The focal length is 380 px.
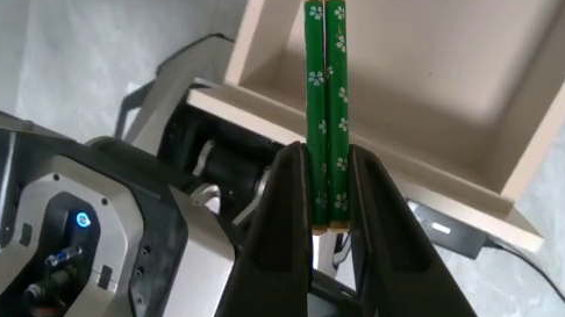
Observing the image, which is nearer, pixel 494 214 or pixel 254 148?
pixel 494 214

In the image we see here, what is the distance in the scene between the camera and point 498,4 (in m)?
0.467

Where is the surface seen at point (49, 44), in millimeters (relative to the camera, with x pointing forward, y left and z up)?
(1176, 703, 344)

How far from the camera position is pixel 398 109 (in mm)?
533

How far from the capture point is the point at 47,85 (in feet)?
4.021

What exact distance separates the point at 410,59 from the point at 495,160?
0.569 ft

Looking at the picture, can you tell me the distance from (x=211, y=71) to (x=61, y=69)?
0.714 m

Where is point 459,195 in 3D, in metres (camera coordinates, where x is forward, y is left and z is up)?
(0.390, -0.187, -0.039)

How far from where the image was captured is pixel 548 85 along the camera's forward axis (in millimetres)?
390

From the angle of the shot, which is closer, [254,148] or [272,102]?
[272,102]

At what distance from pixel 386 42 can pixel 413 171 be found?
20.5 centimetres

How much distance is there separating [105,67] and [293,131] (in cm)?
92.9

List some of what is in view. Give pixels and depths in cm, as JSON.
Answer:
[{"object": "open drawer", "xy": [533, 132], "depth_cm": 37.3}]

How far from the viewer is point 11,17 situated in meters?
1.094

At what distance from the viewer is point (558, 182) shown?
820 millimetres

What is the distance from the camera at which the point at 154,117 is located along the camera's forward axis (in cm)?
79.9

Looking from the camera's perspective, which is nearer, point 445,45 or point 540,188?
point 445,45

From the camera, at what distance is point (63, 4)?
3.662ft
